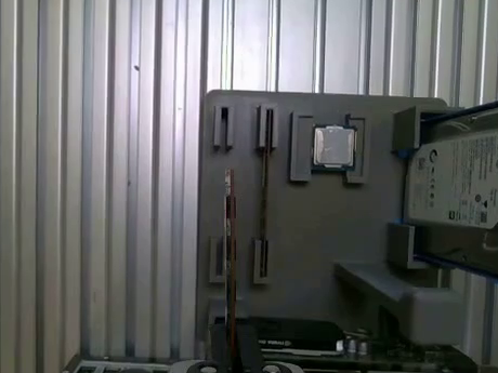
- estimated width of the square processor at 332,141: 3.4 centimeters
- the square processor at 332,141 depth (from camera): 34.7 centimeters
